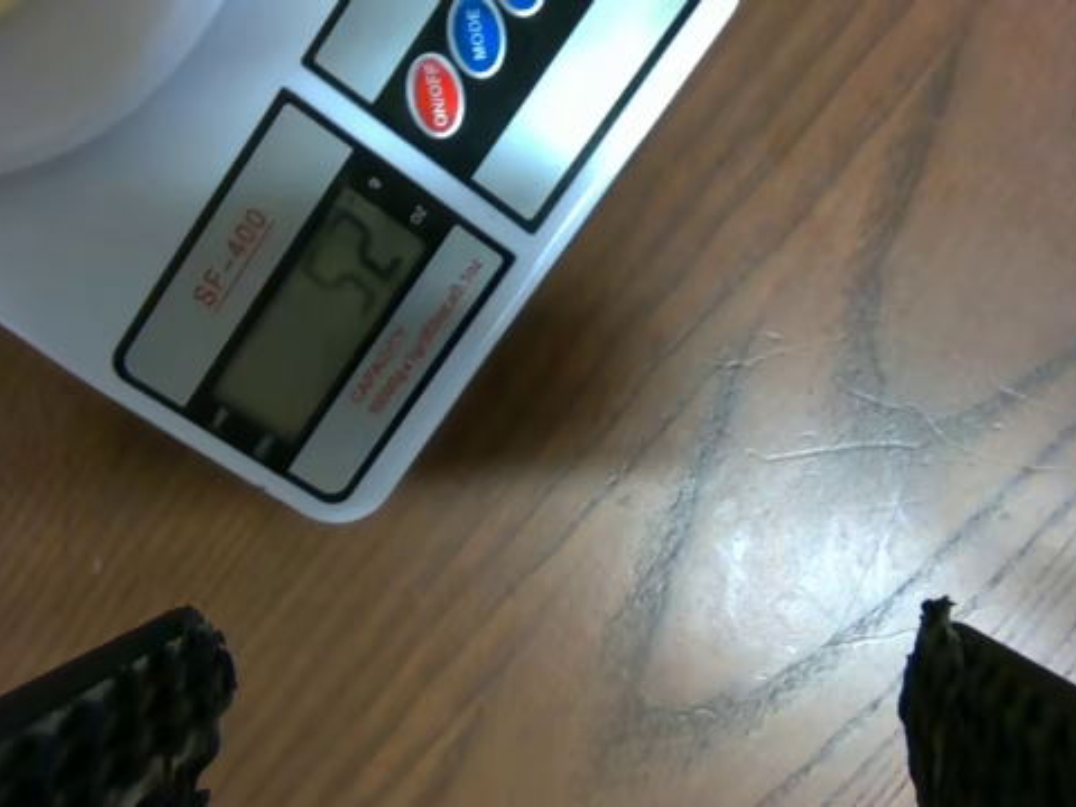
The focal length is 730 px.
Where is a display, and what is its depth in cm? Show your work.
Pixel: (353, 272)
Opposite edges: (247, 416), (389, 217)
Size in the image = sqrt((389 - 247)^2 + (416 - 217)^2) = 244 px
True size: about 5.2 cm
Distance from the camera = focal length * true size / size in the image = 730 * 5.2 / 244 = 15.6 cm
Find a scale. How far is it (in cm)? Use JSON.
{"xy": [272, 258], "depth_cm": 14.8}
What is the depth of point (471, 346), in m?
0.157
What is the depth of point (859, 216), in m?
0.169
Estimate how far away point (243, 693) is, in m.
0.184
